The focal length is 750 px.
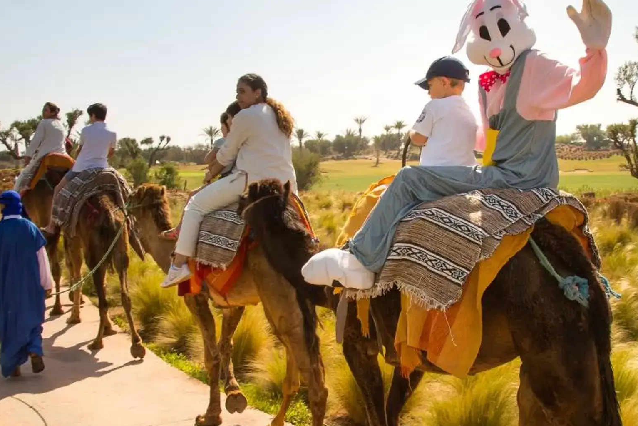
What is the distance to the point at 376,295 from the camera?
408 cm

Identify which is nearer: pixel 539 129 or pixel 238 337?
pixel 539 129

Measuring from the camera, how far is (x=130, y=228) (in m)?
9.77

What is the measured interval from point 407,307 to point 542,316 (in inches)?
27.8

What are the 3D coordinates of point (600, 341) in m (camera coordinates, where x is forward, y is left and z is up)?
(3.45, -1.34, -0.61)

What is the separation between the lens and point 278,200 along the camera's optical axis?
5.81 meters

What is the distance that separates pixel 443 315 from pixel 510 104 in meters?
1.19

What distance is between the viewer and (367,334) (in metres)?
4.43

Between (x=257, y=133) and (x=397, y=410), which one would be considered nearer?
(x=397, y=410)

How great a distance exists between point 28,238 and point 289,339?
3999 millimetres

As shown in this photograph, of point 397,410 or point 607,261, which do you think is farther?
point 607,261

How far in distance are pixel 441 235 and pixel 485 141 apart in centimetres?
87

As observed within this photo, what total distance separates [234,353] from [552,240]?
232 inches

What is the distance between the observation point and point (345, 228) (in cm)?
510

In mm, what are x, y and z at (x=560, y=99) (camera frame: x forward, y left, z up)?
(3739, -1223, 572)

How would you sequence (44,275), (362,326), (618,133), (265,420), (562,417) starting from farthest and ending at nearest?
(618,133) → (44,275) → (265,420) → (362,326) → (562,417)

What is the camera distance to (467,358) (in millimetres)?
3591

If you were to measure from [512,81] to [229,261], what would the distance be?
2.95 meters

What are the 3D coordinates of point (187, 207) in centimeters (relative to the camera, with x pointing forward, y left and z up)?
(664, 113, 4)

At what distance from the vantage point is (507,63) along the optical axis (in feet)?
13.1

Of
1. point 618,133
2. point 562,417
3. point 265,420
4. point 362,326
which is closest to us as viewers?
point 562,417

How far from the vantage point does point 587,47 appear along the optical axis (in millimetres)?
3596

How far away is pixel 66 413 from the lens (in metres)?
7.05
